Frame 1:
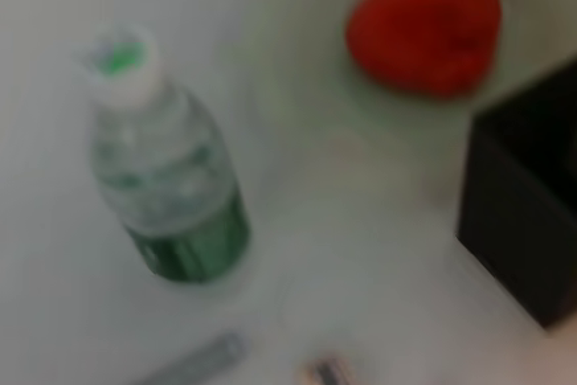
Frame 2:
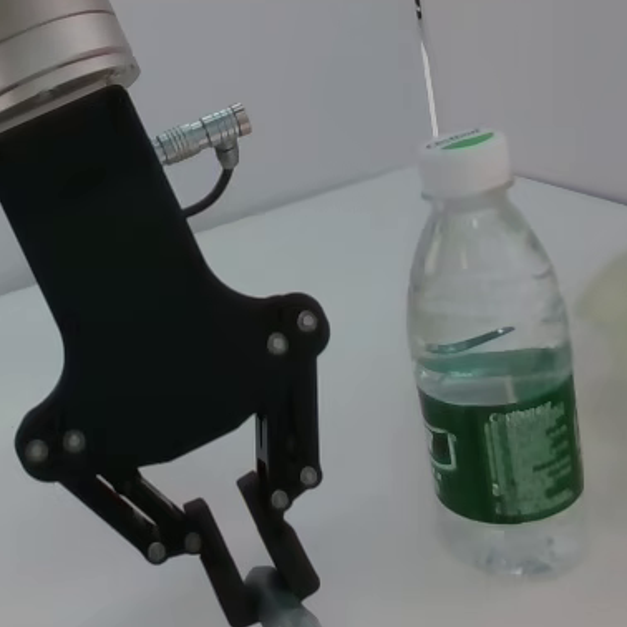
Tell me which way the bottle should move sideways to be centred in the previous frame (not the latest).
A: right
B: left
A

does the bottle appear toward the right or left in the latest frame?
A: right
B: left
A

